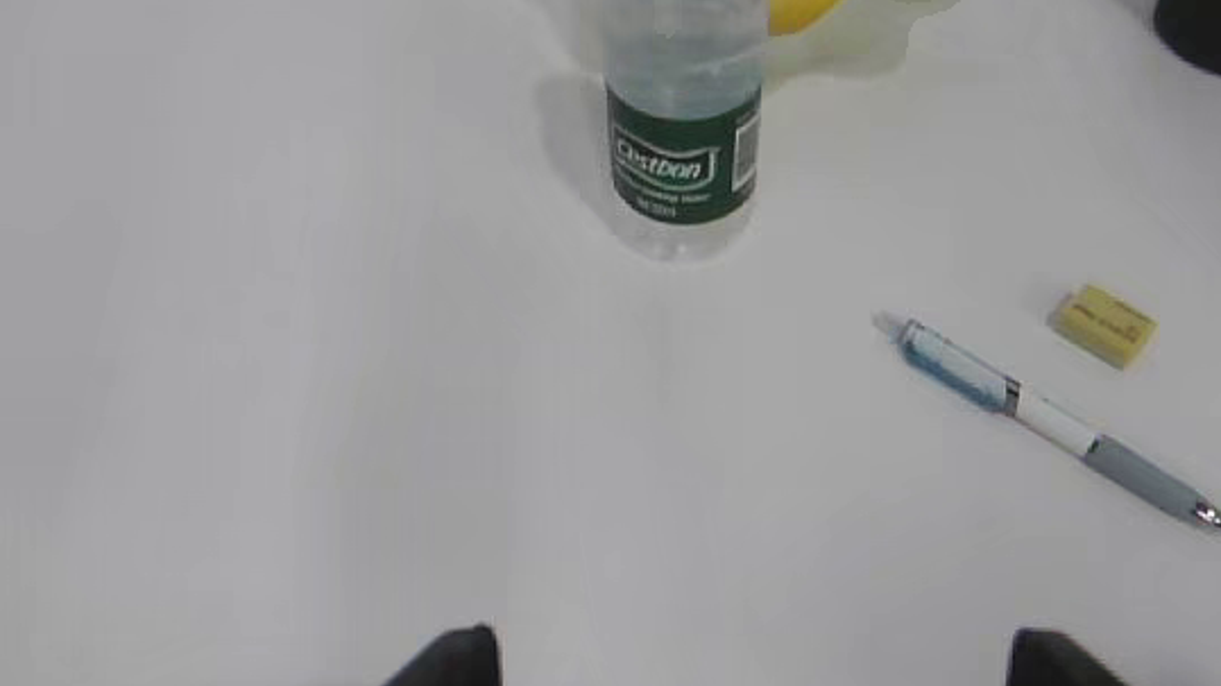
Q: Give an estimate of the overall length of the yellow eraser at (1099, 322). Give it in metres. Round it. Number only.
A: 0.03
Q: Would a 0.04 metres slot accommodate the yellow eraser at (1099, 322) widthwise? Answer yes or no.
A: Yes.
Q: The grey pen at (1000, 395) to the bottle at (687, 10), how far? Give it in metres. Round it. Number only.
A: 0.18
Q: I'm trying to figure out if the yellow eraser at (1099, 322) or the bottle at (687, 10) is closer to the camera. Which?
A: bottle
